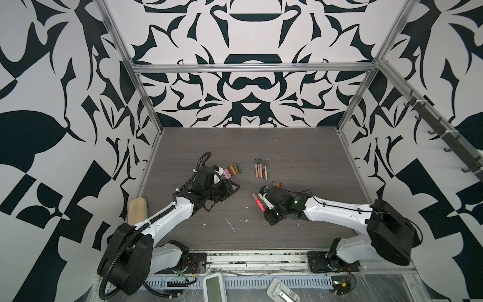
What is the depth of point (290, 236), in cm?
81.9
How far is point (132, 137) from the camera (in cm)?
99.1
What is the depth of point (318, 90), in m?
1.07
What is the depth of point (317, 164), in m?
1.05
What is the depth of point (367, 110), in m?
1.03
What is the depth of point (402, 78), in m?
0.79
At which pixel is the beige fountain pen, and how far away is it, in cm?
(255, 167), 103.6 cm
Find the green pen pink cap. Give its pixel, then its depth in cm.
(268, 170), 102.4 cm
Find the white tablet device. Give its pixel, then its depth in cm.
(213, 287), 66.7 cm
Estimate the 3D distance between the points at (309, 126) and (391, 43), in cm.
57.4
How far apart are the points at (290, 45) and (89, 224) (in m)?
1.10
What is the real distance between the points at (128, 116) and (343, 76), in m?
1.13
